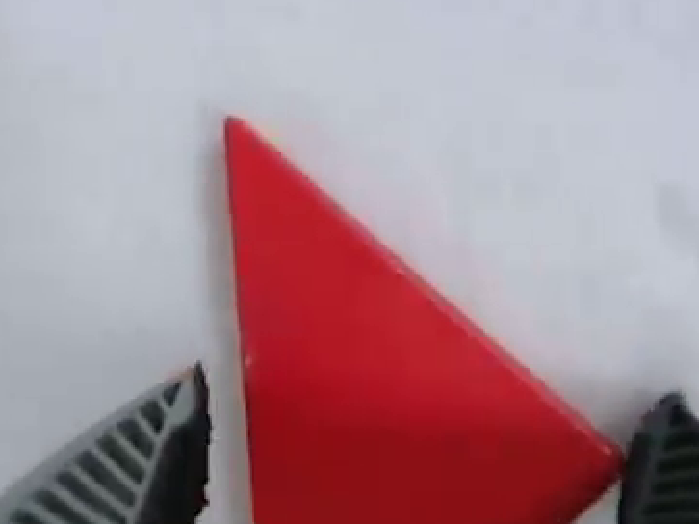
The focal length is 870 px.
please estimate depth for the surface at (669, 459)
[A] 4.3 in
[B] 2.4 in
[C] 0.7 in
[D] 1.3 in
[A] 4.3 in
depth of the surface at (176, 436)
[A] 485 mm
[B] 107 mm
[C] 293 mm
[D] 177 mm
[B] 107 mm
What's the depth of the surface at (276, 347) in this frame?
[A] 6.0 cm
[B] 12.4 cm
[B] 12.4 cm
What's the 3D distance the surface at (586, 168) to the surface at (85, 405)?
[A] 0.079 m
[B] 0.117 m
[A] 0.079 m
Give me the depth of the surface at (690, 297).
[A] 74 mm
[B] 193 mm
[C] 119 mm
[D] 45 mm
[C] 119 mm
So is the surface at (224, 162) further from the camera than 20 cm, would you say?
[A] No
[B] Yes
[A] No
